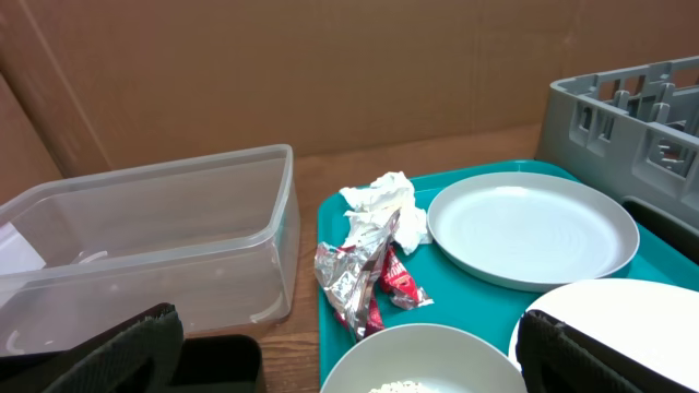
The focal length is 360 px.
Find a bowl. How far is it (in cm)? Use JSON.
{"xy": [428, 354], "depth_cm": 22.8}
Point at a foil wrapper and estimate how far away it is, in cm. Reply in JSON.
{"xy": [347, 265], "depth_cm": 29.3}
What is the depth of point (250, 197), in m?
0.42
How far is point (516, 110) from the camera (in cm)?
59.1
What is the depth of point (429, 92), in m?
0.58
